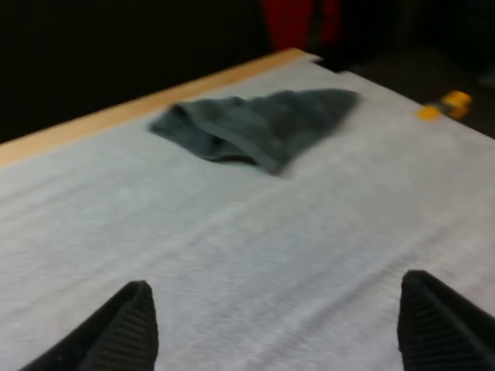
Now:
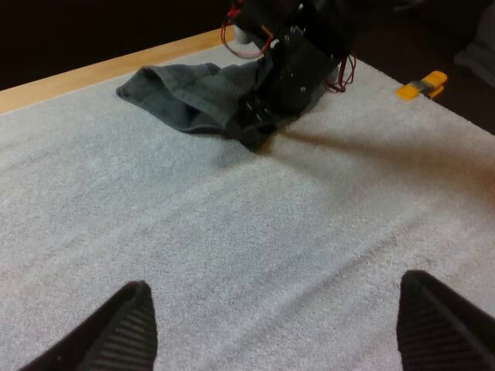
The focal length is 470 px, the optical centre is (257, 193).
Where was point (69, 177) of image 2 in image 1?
[102, 207]
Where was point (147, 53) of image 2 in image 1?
[175, 91]
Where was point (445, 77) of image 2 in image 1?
[467, 98]
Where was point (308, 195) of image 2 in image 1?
[328, 215]
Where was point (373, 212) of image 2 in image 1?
[394, 229]
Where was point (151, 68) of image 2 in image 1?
[180, 104]
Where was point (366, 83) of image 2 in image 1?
[384, 105]
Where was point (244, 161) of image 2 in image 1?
[266, 185]
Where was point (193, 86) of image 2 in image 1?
[219, 119]
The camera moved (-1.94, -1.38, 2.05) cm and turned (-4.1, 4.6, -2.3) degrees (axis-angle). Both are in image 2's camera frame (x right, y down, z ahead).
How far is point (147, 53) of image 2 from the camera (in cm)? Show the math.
In image 1: (175, 91)
Lens distortion: small
Corrected for the turn = (175, 91) rotated by (4.1, -4.6, 2.3) degrees = (139, 49)
Disparity in x = 139 - 147 = -8 px, too small to triangulate
Estimated depth ~ 73.2 cm
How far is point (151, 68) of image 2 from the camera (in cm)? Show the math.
In image 1: (180, 104)
Lens distortion: small
Corrected for the turn = (180, 104) rotated by (4.1, -4.6, 2.3) degrees = (143, 63)
Disparity in x = 143 - 151 = -8 px, too small to triangulate
Estimated depth ~ 64.2 cm
